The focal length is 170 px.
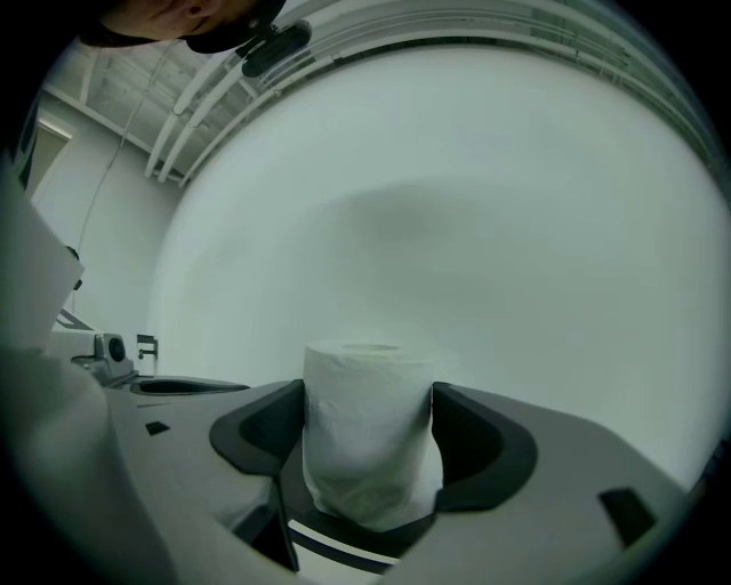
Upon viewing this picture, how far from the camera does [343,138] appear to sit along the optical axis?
10.21 inches

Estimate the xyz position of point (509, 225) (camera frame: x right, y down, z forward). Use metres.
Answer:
(0.148, -0.069, 0.141)

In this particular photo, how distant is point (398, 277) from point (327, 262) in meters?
0.088

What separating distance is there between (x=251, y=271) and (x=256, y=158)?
0.401 metres

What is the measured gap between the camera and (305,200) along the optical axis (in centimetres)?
24.5

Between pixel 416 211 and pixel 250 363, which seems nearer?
pixel 416 211

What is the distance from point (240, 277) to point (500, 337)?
1.222ft

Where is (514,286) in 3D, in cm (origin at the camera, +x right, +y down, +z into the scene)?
(13.7, -0.5, 13.1)

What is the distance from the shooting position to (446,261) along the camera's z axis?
15.7 cm

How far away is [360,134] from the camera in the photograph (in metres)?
0.247

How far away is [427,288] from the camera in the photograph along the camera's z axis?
0.519 ft

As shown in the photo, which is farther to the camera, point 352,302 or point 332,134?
point 332,134

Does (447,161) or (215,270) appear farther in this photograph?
(215,270)

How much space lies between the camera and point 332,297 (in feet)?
0.624

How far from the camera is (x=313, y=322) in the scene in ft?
0.630

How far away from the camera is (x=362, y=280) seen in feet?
0.597

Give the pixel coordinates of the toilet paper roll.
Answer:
[368, 433]

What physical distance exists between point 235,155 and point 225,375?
0.771 metres
